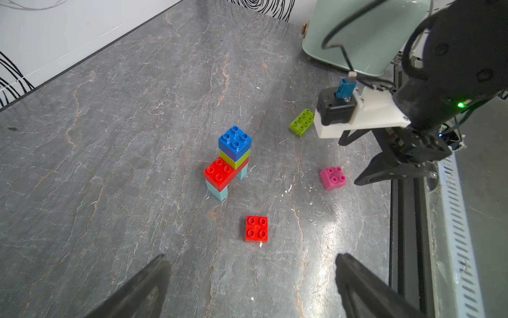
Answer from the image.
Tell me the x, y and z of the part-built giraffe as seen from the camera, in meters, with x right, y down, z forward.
-0.031, 0.004, 0.246
